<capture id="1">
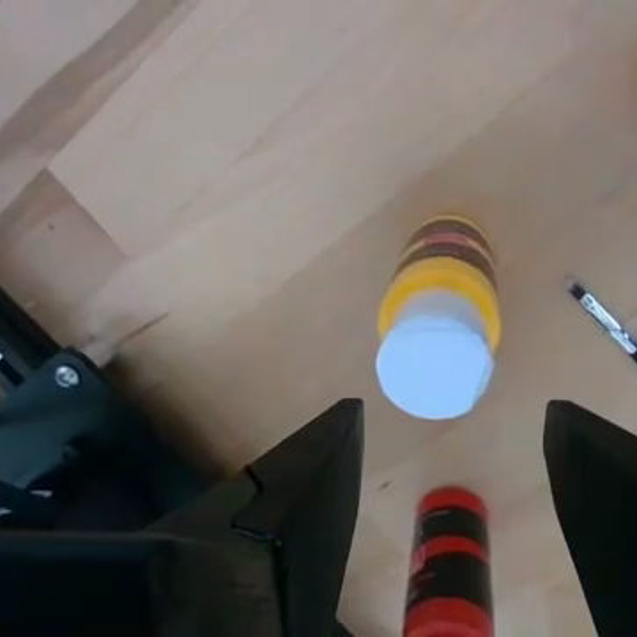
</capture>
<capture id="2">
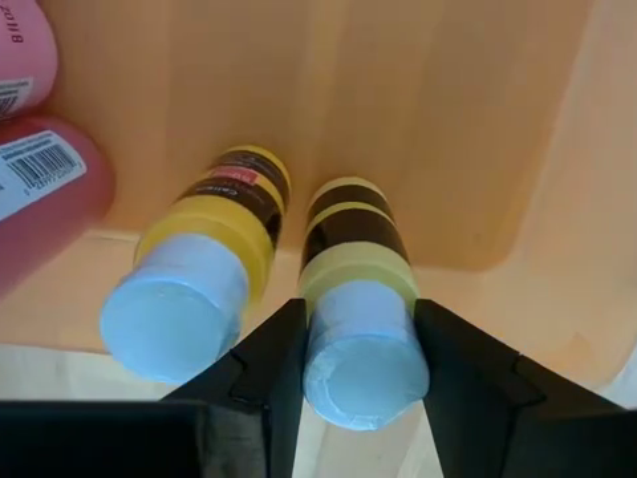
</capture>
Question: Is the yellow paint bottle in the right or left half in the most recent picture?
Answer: Left.

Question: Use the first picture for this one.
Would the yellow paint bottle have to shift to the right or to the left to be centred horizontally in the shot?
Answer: Left.

